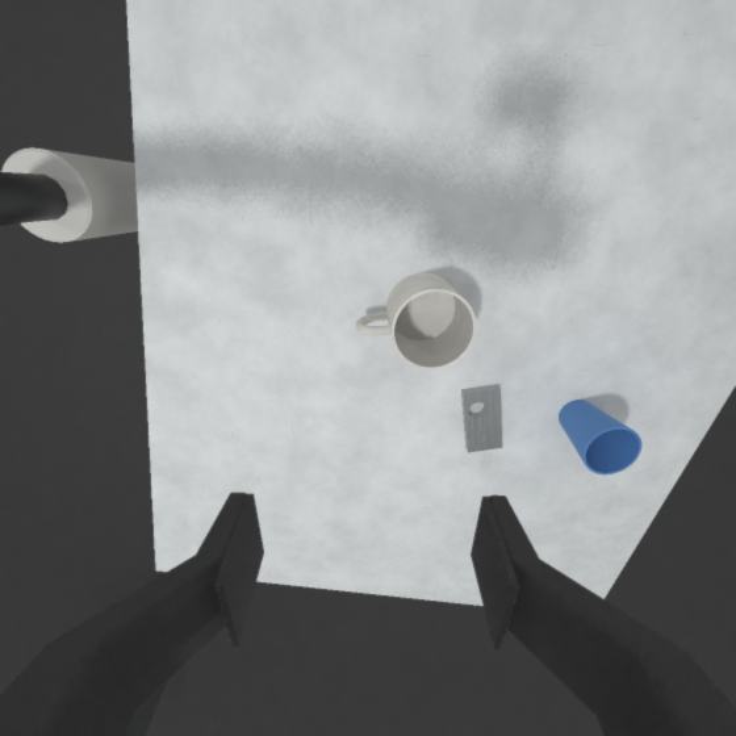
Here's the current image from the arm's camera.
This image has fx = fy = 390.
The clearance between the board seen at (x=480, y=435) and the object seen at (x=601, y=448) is 80 mm.
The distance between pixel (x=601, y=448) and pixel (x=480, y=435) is 152 mm.
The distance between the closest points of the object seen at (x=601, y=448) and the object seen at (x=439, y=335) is 192 mm.
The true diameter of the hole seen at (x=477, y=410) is 24 mm.
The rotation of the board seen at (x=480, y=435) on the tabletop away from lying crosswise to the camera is 81 degrees.
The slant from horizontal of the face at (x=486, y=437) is 0 degrees.
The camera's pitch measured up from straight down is 24 degrees.
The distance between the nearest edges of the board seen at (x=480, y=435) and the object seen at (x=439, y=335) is 83 mm.
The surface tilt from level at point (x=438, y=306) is 0 degrees.
